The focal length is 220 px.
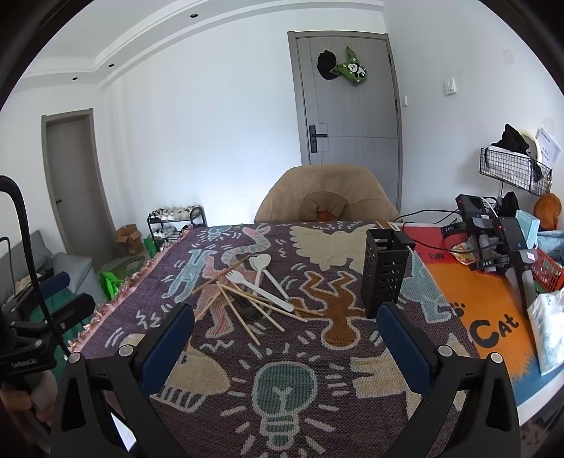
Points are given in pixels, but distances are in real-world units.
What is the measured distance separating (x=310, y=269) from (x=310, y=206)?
45.1 cm

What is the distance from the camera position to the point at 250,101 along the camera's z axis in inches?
61.93

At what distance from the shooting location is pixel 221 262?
1.710ft

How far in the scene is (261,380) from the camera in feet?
0.78

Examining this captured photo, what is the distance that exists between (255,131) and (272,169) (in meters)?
0.38

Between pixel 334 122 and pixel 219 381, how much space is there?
1844mm

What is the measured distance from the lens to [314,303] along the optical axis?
0.36m

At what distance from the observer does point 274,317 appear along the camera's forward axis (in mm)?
344

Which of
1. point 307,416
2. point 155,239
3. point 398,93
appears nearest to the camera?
point 307,416

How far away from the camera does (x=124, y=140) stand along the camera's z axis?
72.12 inches

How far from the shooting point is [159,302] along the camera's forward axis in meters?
0.39

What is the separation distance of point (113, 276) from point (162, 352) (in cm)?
198.8

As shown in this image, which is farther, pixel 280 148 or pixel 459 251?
pixel 280 148

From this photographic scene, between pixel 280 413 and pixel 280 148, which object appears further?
pixel 280 148

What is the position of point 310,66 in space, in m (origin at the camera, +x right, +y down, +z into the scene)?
(0.208, -1.460, 1.353)

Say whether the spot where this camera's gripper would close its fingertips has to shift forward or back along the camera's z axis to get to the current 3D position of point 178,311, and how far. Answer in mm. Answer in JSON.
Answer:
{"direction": "back", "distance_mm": 35}

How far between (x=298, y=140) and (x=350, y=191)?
1.12m

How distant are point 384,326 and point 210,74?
2228mm

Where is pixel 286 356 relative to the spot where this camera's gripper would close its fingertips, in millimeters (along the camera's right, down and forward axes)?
(1, 119, 140)

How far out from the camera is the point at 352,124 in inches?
61.13

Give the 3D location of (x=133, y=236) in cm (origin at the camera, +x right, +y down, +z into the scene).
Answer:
(-189.7, -8.0, 223.7)

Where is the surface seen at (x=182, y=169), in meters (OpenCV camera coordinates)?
(-1.044, -0.735, 1.937)

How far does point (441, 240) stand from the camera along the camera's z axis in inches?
20.26

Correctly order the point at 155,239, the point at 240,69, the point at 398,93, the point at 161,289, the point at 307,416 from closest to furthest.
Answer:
the point at 307,416
the point at 161,289
the point at 398,93
the point at 240,69
the point at 155,239

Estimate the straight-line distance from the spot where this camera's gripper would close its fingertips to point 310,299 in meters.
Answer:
0.26

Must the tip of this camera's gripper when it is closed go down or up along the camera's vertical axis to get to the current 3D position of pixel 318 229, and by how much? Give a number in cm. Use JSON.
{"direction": "up", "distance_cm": 7.4}

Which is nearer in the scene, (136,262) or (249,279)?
(249,279)
